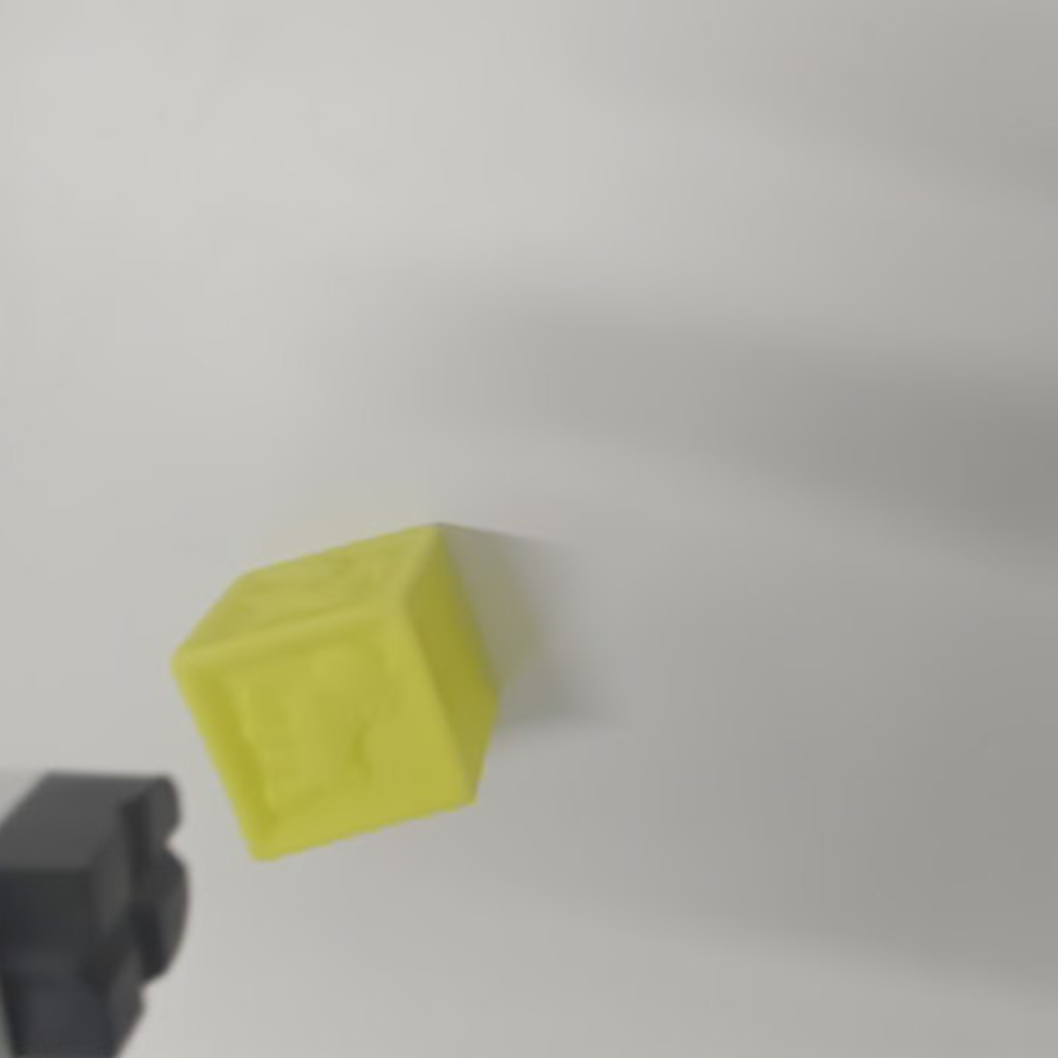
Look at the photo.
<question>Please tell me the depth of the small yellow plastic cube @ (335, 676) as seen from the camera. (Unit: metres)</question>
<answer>~0.265 metres</answer>
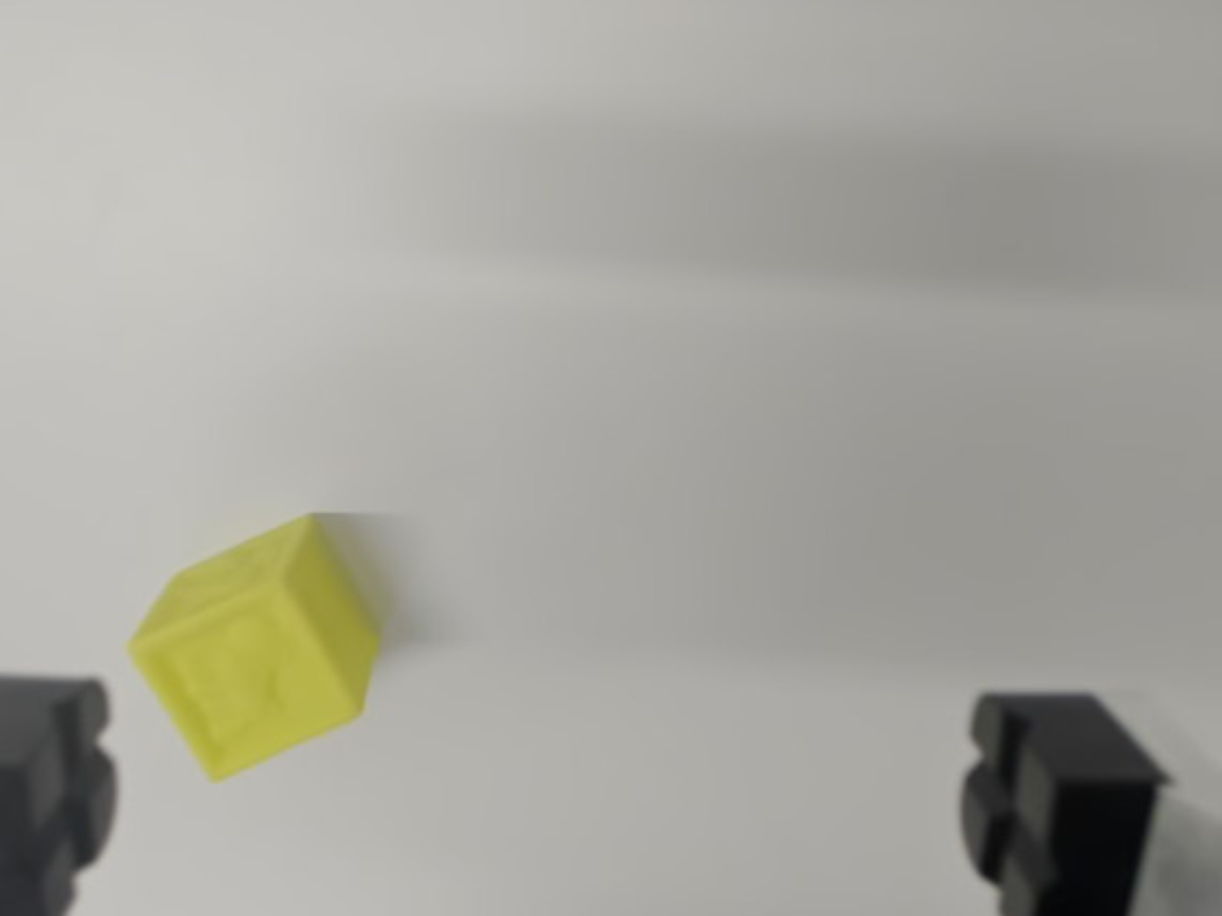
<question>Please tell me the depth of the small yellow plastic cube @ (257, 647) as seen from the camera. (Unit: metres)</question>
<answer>~0.342 metres</answer>
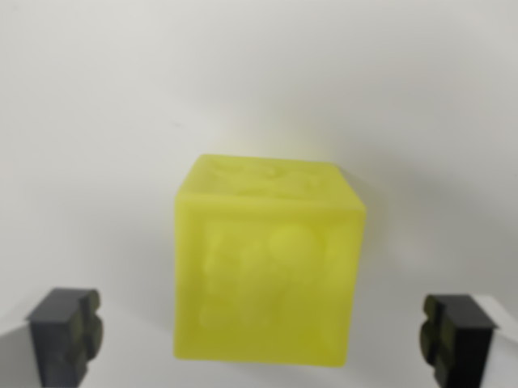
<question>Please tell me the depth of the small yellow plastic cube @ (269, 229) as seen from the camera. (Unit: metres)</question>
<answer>~0.119 metres</answer>
